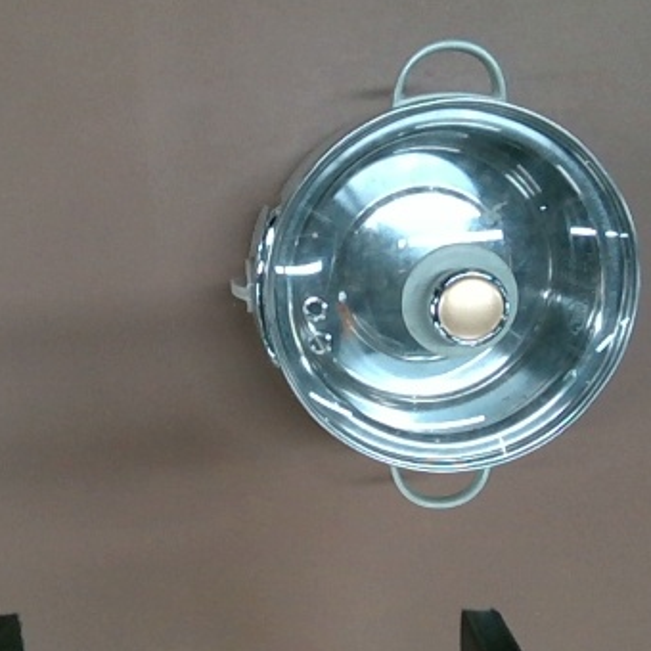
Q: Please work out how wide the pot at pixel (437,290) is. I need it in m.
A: It measures about 0.24 meters.
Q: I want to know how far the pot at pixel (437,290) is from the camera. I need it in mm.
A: Roughly 432 millimeters from the viewpoint.
